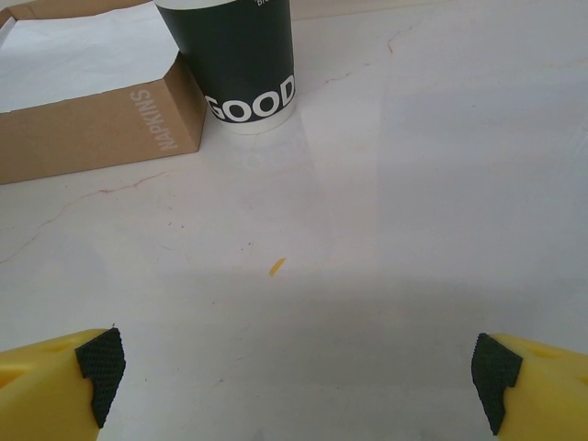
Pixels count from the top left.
At what distance from the camera does pixel (422, 410) appear? In mm, please. Answer in JSON. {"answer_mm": 138}
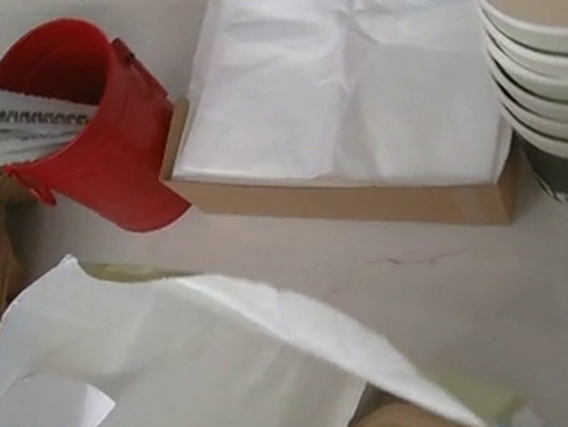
At what distance from the camera does pixel (35, 220) appear? In mm, please. Answer in JSON. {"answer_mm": 551}
